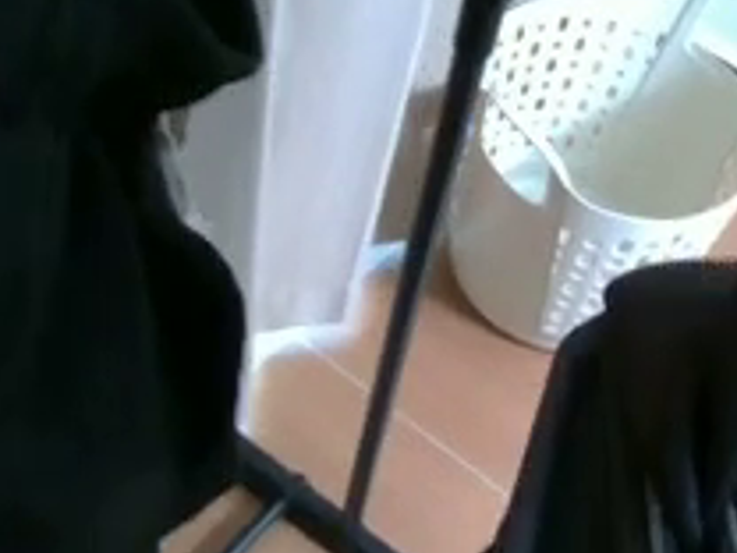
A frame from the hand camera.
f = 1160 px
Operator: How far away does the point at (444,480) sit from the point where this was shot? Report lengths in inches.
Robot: The depth is 56 inches.
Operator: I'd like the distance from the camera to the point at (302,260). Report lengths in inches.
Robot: The camera is 53 inches from the point at (302,260).
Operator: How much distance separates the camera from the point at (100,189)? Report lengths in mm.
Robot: I'd say 262 millimeters.
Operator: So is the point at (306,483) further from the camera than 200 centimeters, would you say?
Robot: No
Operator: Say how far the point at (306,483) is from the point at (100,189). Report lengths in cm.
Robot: Close to 111 centimeters.
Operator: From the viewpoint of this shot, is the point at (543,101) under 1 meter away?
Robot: No
